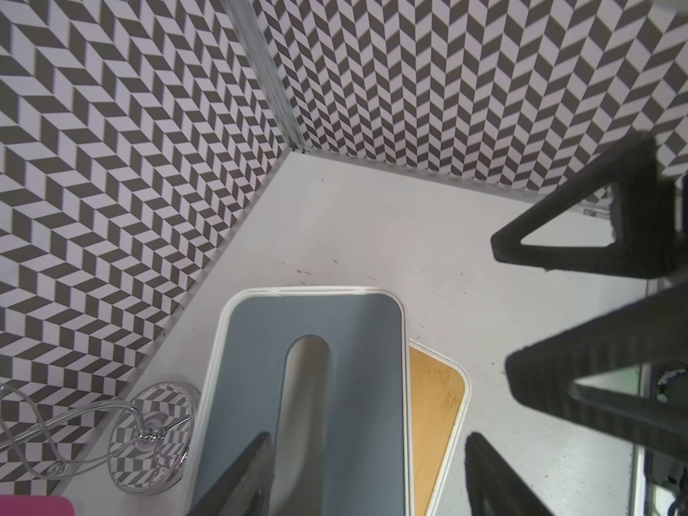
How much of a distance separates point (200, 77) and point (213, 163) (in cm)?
13.1

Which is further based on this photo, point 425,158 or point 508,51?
point 425,158

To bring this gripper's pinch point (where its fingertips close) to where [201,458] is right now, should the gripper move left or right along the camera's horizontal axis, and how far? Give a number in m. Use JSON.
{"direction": "left", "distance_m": 0.080}

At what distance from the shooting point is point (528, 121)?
45.6 centimetres

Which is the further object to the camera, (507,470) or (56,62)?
(56,62)

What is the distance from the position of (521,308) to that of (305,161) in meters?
0.49

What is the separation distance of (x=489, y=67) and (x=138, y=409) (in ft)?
2.34

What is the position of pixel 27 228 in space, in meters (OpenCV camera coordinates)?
(-0.391, -0.034, 0.371)

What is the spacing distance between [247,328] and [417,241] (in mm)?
377

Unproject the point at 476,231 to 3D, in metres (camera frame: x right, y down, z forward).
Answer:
(0.226, -0.041, 0.486)

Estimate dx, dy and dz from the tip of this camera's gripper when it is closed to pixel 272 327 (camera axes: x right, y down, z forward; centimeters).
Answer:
(-4.7, -1.4, 8.8)

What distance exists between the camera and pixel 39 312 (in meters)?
0.40

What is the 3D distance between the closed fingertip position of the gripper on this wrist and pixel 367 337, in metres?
0.08

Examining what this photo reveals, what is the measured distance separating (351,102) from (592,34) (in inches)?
14.68

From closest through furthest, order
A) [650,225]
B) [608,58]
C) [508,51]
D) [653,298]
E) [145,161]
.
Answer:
[653,298] → [650,225] → [608,58] → [508,51] → [145,161]

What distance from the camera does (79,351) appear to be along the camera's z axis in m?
0.45

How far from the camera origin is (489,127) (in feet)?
1.62

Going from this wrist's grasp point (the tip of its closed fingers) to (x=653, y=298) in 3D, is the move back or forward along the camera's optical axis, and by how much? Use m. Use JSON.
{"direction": "back", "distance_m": 0.030}

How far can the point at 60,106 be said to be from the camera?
1.214ft

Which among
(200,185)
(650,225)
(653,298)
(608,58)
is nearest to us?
(653,298)

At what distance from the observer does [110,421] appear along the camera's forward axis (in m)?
0.47

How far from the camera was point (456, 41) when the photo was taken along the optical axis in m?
0.44

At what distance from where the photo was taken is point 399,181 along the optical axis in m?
0.57

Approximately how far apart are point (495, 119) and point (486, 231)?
17.2 cm

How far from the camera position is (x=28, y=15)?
33.2 centimetres

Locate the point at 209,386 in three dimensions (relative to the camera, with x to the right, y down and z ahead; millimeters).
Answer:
(-79, 72, 169)
